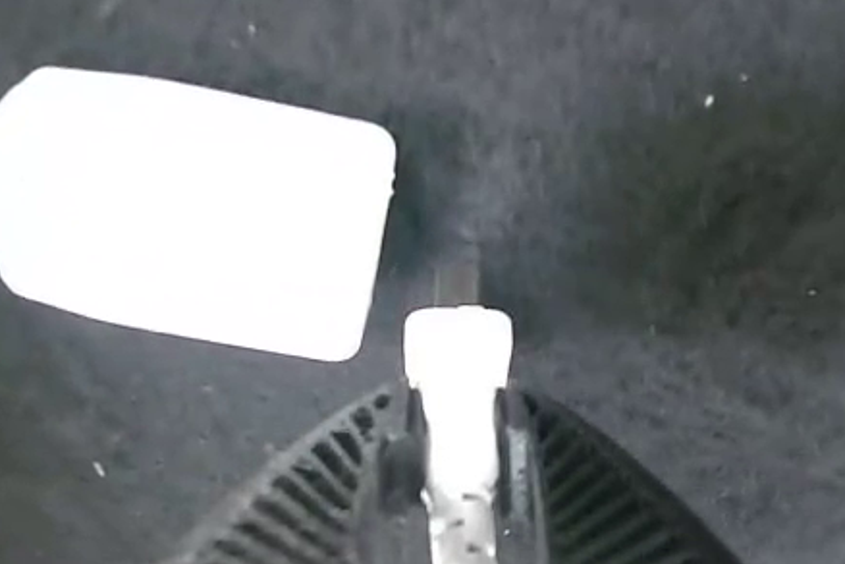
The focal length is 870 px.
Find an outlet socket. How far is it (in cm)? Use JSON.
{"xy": [174, 215], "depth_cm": 10.9}
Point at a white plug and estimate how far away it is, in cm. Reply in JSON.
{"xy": [458, 356], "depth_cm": 12.2}
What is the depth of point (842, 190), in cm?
12.0
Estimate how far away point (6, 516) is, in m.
0.18
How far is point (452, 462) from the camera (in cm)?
12.5
